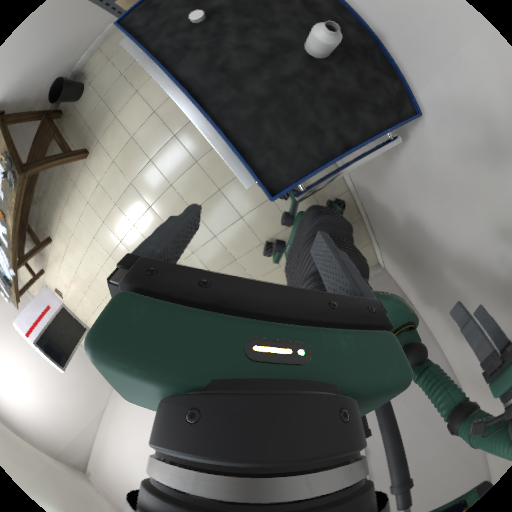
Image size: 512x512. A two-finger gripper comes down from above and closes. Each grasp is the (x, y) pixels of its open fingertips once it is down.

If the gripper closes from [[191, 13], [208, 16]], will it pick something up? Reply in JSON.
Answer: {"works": true}

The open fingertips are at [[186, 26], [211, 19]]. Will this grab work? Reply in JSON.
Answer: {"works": false, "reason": "slips"}

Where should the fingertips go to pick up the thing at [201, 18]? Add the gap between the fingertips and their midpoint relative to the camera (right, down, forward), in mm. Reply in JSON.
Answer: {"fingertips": [[186, 22], [210, 12]], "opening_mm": 57, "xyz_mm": [-126, -517, 187]}

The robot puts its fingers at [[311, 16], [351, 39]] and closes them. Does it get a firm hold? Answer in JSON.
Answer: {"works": false, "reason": "slips"}

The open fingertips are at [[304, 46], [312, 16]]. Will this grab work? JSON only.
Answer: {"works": false, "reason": "slips"}

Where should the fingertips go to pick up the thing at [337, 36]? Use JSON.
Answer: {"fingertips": [[303, 26], [346, 47]]}

